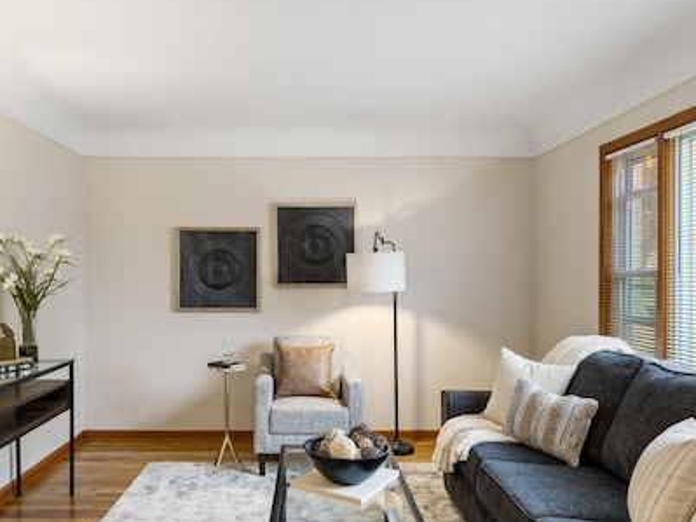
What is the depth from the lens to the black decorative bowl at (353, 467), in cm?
234.2
